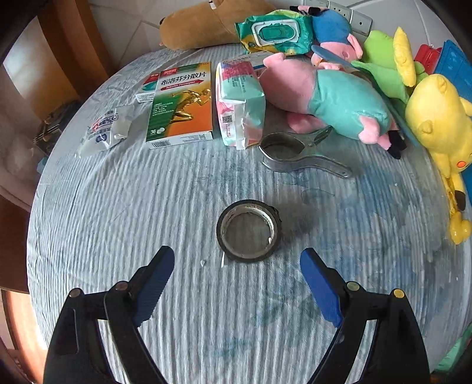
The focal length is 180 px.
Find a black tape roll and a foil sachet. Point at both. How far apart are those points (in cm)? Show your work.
Black tape roll: at (248, 230), depth: about 16.7 cm
Foil sachet: at (103, 133), depth: about 19.6 cm
Difference across the image: about 23.7 cm
Depth difference = 19.6 - 16.7 = 2.9 cm
Total distance = sqrt(difference across the image^2 + depth difference^2) = sqrt(23.7^2 + 2.9^2) = 23.9 cm
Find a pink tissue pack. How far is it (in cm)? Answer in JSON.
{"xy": [239, 102], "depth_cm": 13.9}
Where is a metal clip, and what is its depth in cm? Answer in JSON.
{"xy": [298, 152], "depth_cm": 18.7}
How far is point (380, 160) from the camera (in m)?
0.193
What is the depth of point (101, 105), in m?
0.278
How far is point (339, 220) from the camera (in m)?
0.166
